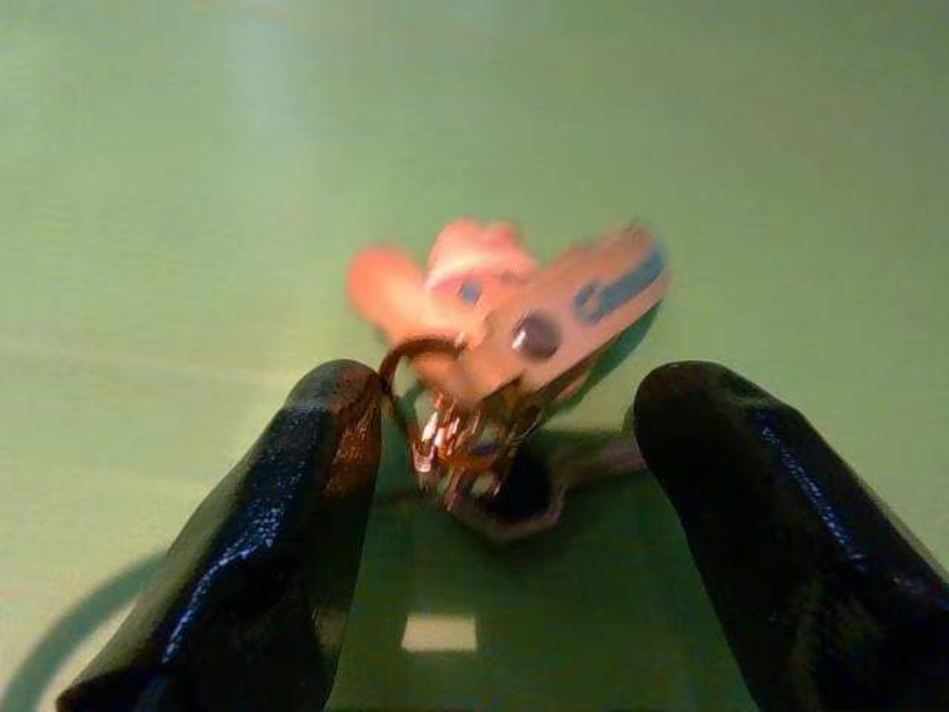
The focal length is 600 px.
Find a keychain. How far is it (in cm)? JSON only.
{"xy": [501, 333], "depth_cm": 9.7}
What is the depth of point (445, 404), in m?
0.104
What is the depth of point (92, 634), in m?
0.090
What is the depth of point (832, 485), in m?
0.064
